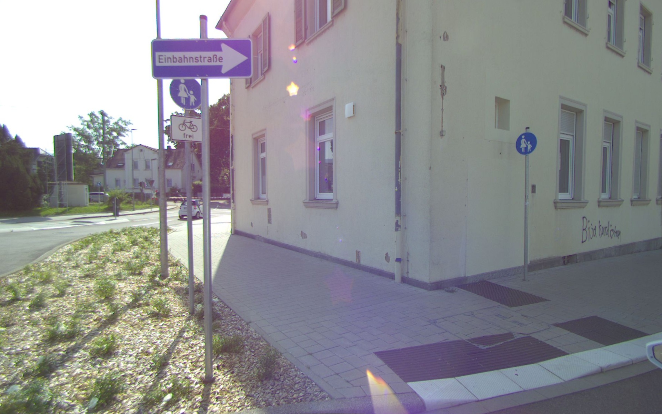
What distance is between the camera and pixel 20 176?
27959 millimetres

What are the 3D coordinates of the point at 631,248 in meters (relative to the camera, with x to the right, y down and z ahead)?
(9.52, 1.20, 10.84)

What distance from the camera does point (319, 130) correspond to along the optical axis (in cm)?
906

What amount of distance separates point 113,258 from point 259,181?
5.59m

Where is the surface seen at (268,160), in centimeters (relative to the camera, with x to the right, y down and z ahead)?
(-215, -155, 1115)

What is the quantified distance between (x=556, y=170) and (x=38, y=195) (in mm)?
38269

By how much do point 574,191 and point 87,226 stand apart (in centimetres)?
2270

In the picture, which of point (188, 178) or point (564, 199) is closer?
point (564, 199)

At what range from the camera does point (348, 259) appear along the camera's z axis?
7.47 meters

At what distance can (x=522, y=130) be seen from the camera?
251 inches

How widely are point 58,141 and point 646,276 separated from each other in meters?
40.2

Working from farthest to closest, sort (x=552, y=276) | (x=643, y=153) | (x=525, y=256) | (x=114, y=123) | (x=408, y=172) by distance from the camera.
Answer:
(x=114, y=123), (x=643, y=153), (x=525, y=256), (x=552, y=276), (x=408, y=172)

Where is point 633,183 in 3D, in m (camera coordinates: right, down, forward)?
(10.01, -0.85, 11.31)

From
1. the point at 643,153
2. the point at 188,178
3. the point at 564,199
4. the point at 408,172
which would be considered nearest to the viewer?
the point at 408,172

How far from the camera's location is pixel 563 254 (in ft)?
28.5

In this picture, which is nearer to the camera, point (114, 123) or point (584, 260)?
point (584, 260)

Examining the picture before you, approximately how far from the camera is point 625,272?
7.15 m

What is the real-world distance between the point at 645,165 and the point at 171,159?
68293 mm

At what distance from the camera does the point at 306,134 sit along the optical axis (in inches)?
353

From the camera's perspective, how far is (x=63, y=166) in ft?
99.0

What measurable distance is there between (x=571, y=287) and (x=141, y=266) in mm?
8166

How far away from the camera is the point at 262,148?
1263 cm
